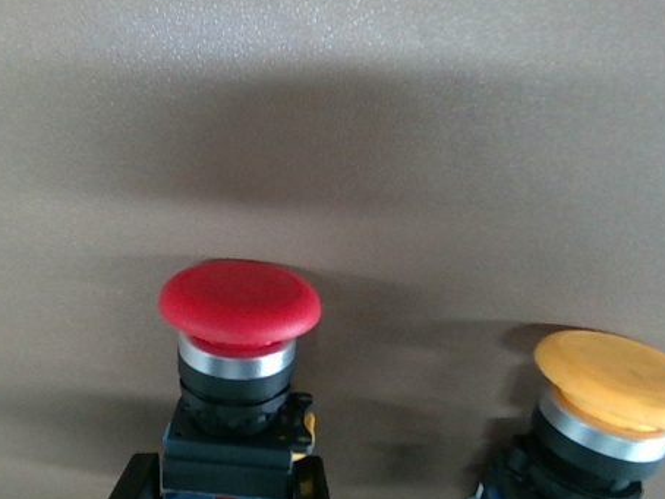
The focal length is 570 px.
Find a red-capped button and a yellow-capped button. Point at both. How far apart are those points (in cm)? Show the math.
Red-capped button: pixel (239, 308), depth ≈ 13.7 cm
Yellow-capped button: pixel (617, 378), depth ≈ 13.7 cm
Difference in the image plane ≈ 9.4 cm
Depth difference = 13.7 - 13.7 = 0.0 cm
Straight-line distance = √(difference in the image plane² + depth difference²) = √(9.4² + 0.0²) = 9.4 cm
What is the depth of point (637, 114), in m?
0.136
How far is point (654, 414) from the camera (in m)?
0.129
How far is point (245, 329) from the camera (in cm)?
13.2
